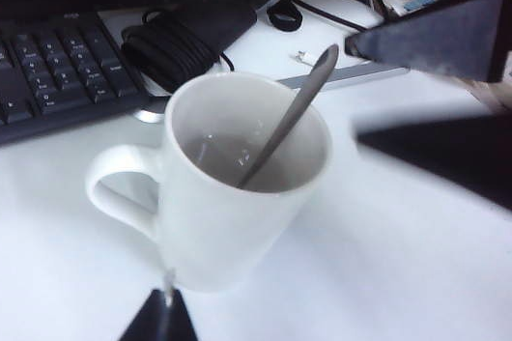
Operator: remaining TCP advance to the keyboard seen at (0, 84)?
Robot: 24.0 centimeters
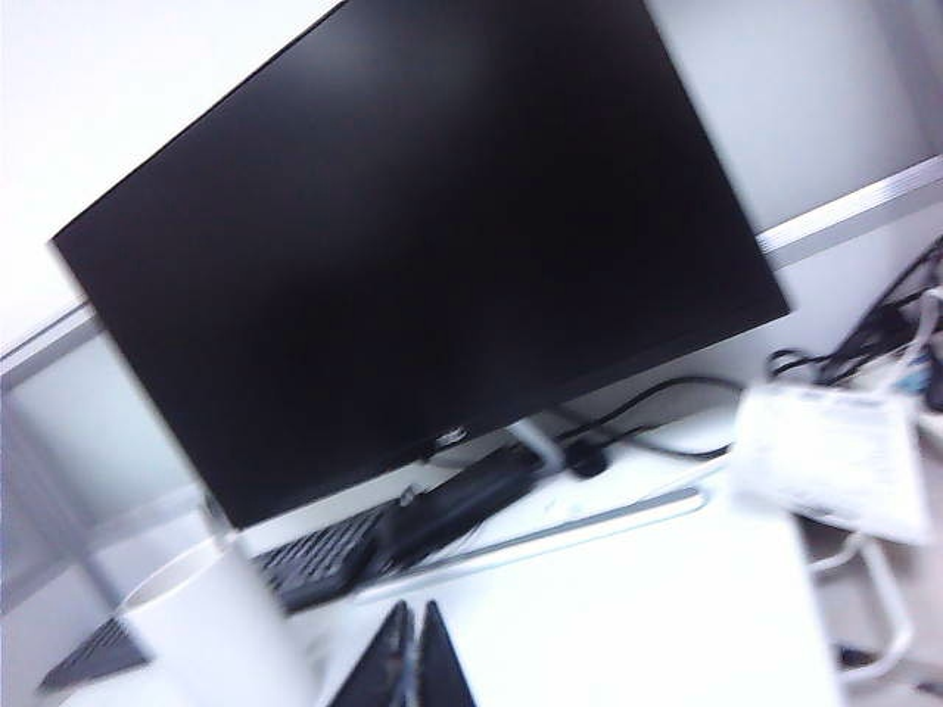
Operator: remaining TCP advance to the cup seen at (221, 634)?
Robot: 20.0 centimeters
